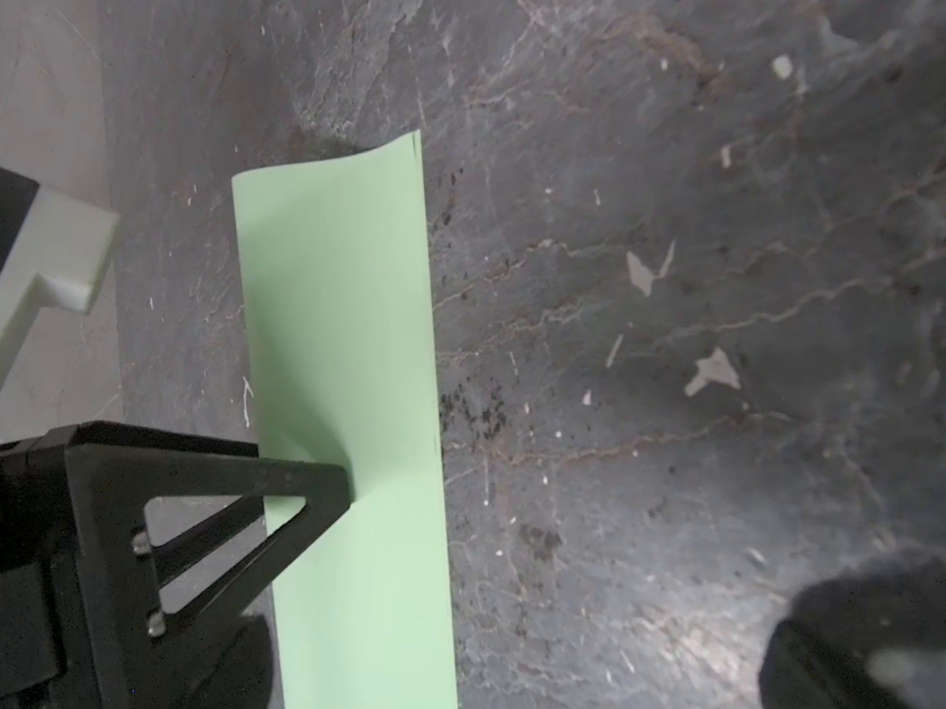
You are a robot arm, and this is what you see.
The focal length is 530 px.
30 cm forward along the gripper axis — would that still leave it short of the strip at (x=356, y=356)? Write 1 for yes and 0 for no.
0

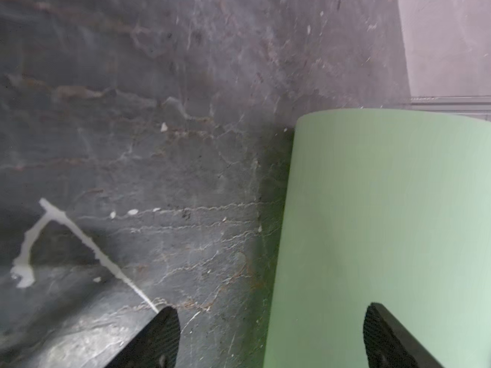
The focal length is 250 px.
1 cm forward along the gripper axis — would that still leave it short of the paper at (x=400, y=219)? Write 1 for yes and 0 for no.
1

